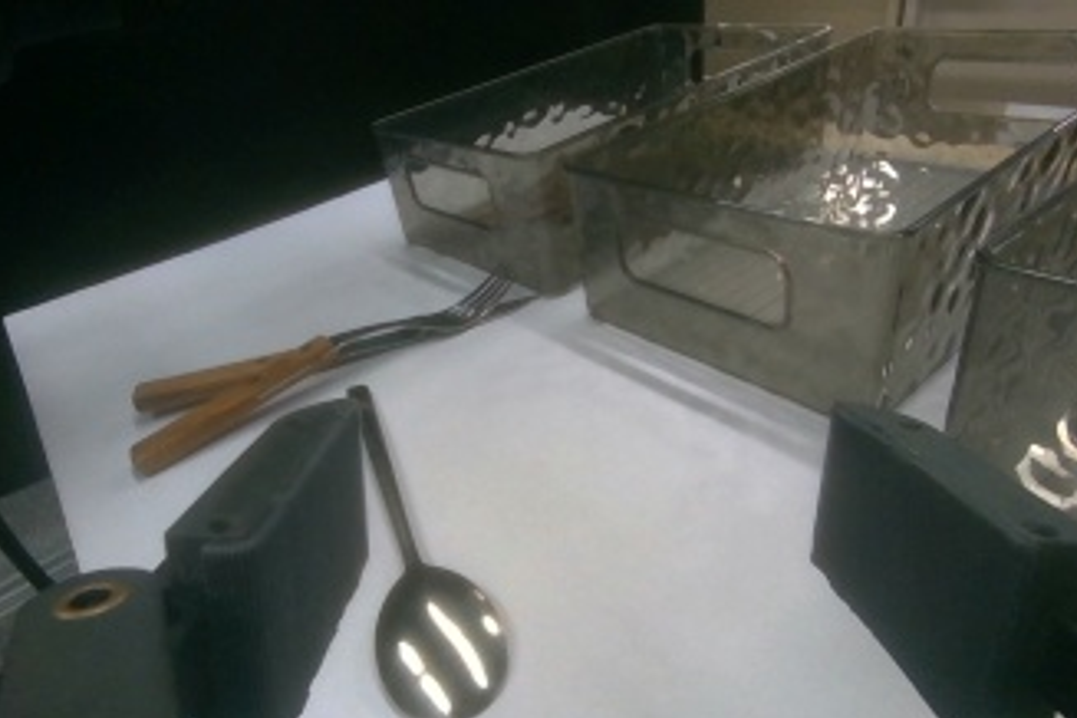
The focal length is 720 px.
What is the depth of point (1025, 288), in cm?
18.6
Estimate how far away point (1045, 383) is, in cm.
19.4
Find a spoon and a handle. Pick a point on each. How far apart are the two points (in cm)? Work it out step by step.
Spoon: at (442, 630), depth: about 21.5 cm
Handle: at (228, 410), depth: about 31.6 cm
Gap across the image: about 12.4 cm
Depth gap = 31.6 - 21.5 = 10.1 cm
Straight-line distance = sqrt(gap across the image^2 + depth gap^2) = sqrt(12.4^2 + 10.1^2) = 16.0 cm
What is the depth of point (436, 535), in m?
0.25
